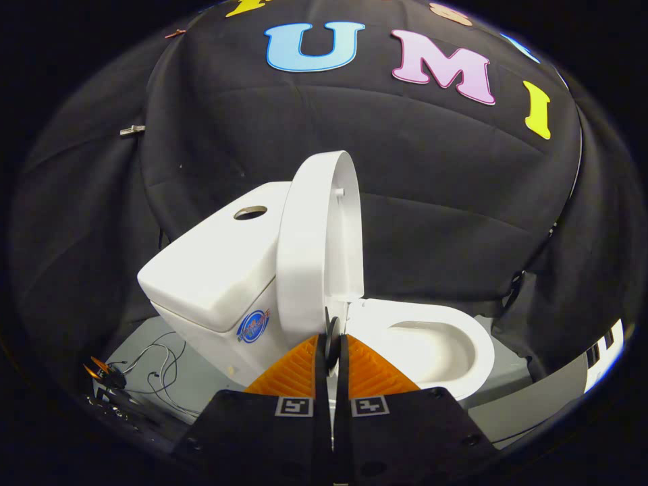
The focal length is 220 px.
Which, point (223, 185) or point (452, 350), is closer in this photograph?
point (452, 350)

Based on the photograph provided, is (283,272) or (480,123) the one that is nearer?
(283,272)

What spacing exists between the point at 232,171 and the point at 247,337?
80.5 centimetres

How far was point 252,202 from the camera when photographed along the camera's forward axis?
0.343 metres

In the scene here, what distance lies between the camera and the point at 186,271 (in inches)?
7.12

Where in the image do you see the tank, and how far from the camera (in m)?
(212, 270), 0.184 m

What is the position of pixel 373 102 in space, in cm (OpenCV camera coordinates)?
(15.6, -53.4, 55.5)

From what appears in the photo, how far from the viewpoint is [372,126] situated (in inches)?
23.99

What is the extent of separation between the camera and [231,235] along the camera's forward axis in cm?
24.0

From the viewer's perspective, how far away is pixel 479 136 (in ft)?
1.732

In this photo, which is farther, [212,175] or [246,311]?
[212,175]

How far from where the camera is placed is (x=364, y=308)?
0.544m

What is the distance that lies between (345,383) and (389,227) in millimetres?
781

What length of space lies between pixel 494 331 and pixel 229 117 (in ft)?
5.927

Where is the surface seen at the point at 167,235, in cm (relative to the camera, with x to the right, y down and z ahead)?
(-94.8, -5.8, 105.6)

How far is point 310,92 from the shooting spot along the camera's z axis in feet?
1.856

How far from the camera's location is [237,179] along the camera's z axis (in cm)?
80.6

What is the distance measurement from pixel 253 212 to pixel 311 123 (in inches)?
20.53
